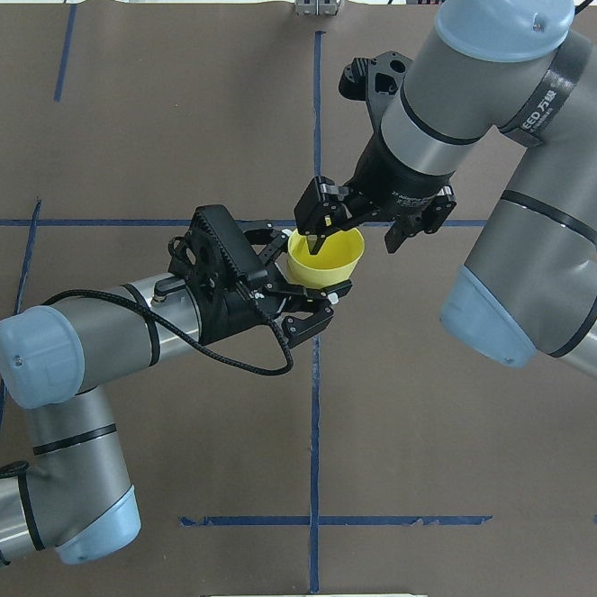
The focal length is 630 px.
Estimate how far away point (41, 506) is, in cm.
54.5
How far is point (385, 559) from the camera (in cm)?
73.9
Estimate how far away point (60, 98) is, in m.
0.971
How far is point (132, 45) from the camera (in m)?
1.009
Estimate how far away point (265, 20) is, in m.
1.026
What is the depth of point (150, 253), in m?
0.878
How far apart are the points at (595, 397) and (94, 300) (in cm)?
62.8
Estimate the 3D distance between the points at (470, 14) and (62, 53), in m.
0.821
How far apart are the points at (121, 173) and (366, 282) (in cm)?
39.8
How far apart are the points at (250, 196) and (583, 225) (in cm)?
57.6
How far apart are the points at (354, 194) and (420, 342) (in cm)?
32.9
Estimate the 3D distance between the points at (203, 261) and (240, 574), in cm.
41.0
